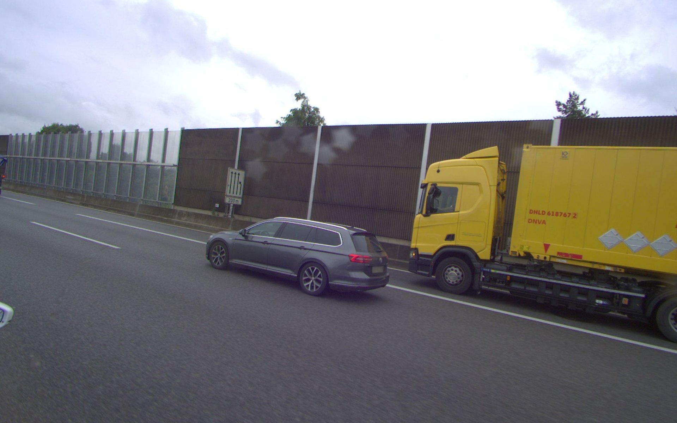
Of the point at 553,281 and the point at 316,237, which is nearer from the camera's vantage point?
the point at 316,237

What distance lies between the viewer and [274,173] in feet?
66.3

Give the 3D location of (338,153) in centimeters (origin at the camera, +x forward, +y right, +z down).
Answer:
(1812, -9, -339)

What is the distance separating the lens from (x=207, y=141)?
76.4ft

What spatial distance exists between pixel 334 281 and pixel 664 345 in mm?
6671

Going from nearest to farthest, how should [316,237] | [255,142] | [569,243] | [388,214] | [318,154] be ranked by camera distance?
[316,237] < [569,243] < [388,214] < [318,154] < [255,142]

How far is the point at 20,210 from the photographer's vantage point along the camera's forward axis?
16.5m

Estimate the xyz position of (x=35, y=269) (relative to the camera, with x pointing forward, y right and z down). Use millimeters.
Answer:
(5962, -5217, 797)

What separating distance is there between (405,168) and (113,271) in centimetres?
1258

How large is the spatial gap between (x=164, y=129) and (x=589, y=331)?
27480 millimetres

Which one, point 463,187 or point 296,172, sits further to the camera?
point 296,172

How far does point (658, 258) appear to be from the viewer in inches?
292

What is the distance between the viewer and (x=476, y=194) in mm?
9419

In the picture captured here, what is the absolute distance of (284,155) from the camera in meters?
19.9

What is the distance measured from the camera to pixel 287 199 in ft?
64.4

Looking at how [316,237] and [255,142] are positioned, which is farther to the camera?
[255,142]

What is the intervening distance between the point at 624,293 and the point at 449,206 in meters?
4.27

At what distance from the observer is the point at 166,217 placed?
2261 centimetres

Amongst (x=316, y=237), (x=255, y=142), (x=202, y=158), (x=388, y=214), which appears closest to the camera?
(x=316, y=237)

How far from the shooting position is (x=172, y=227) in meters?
18.7

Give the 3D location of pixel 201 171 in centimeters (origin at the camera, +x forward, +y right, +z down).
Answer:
(2349, -938, -319)

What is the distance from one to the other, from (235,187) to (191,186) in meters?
5.09

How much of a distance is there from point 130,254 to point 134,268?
1.89m
